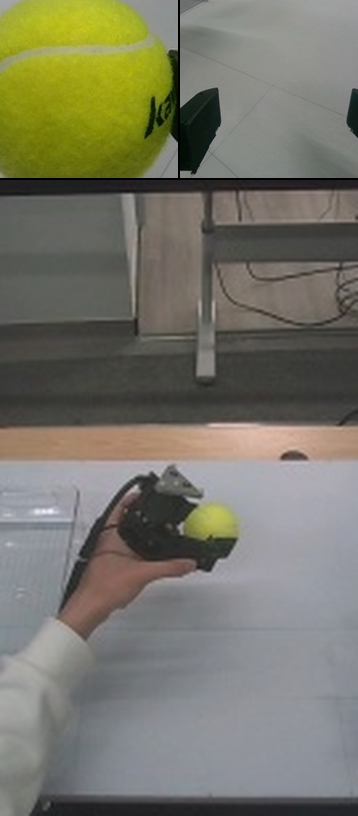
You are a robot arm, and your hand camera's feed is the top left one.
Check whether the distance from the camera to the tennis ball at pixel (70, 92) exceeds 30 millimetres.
Yep.
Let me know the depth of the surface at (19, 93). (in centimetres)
6.2 centimetres.
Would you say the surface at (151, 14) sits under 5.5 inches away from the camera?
Nope.
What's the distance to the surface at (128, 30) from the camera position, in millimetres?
69 millimetres.
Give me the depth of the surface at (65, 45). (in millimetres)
62 millimetres.
